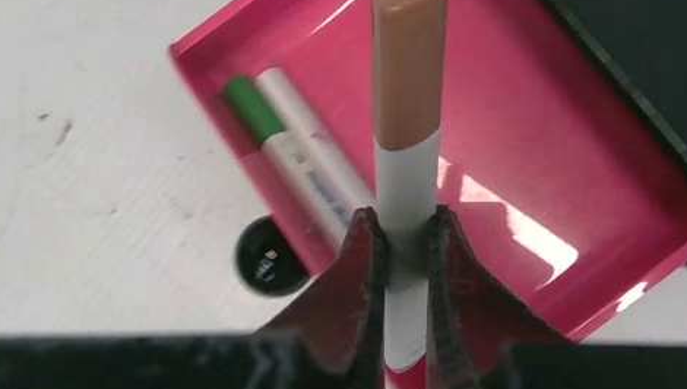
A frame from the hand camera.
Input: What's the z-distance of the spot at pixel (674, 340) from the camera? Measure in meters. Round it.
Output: 0.35 meters
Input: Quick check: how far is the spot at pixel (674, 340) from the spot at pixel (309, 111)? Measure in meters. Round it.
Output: 0.25 meters
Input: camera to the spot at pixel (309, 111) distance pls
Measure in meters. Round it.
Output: 0.25 meters
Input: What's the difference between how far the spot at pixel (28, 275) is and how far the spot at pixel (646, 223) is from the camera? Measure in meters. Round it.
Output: 0.15 meters
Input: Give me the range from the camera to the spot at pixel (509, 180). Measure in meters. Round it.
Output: 0.25 meters
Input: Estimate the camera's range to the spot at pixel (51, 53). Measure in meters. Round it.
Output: 0.40 meters
